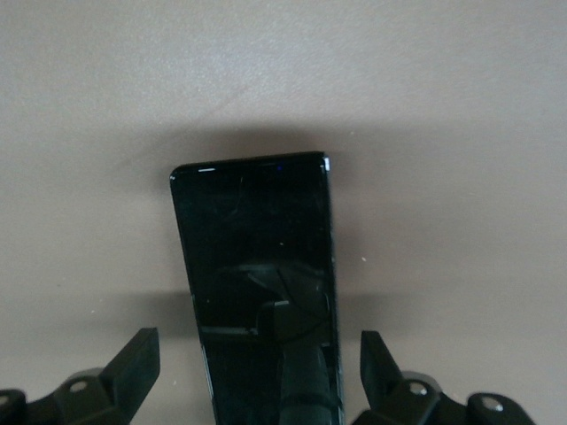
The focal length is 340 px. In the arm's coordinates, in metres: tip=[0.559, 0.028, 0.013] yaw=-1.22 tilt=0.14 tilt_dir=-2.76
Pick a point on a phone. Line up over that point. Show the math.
Phone: pixel (253, 257)
Spot straight below the gripper: (263, 334)
Offset right in the image ≈ -0.003 m
Offset up in the image ≈ 0.041 m
Image right, in the arm's axes = (cos(yaw), sin(yaw)) = (cos(-1.22), sin(-1.22)) = (0.344, -0.939)
Image up, in the arm's axes = (-sin(yaw), cos(yaw)) = (0.939, 0.344)
Move = offset right × image right + offset up × image up = -0.003 × (0.344, -0.939) + 0.041 × (0.939, 0.344) = (0.037, 0.017) m
Goal = tip + move = (0.559, 0.028) + (0.037, 0.017) = (0.596, 0.045) m
Distance to move = √(0.037² + 0.017²) = 0.041 m
Lined up before the move (within 0.02 m)? 0.041 ≥ 0.02, so no
